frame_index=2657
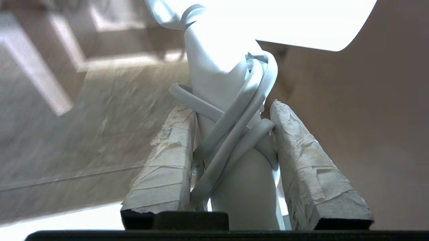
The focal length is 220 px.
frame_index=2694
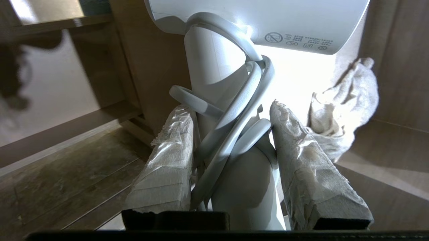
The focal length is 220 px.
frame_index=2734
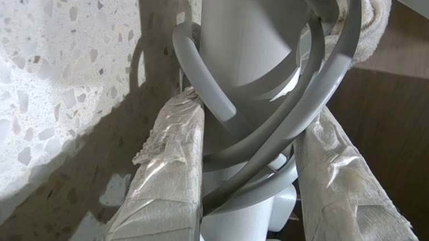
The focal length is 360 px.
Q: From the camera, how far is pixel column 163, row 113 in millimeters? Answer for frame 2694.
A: 477 millimetres
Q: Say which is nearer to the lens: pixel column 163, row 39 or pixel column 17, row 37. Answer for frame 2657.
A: Pixel column 17, row 37
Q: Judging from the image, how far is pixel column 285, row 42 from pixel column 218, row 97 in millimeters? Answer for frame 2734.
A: 27 millimetres
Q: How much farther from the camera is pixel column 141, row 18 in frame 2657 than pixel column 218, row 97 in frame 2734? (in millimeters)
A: 304 millimetres
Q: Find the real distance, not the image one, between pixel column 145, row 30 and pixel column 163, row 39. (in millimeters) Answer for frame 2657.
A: 52 millimetres
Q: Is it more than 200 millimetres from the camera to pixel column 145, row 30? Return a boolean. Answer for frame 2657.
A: True
